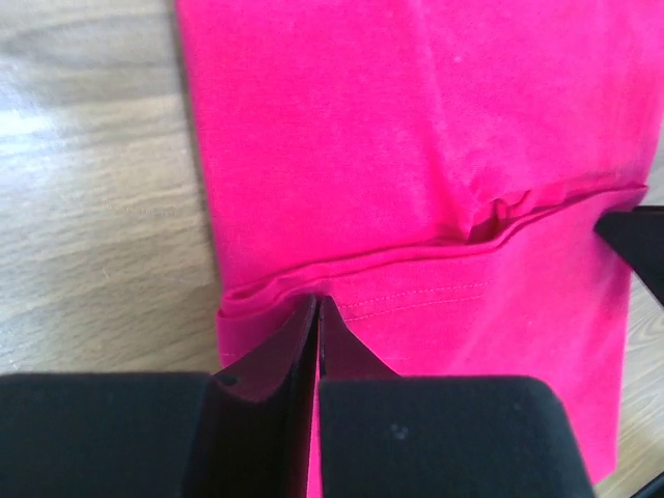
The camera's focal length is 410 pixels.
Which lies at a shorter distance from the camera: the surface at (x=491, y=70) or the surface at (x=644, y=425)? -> Should be the surface at (x=491, y=70).
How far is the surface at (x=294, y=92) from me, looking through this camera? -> The surface at (x=294, y=92) sits about 12.9 centimeters away.
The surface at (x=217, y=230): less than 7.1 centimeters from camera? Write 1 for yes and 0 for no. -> 0
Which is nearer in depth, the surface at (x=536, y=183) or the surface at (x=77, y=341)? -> The surface at (x=77, y=341) is in front.
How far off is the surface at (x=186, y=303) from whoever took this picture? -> Roughly 13.8 centimeters.
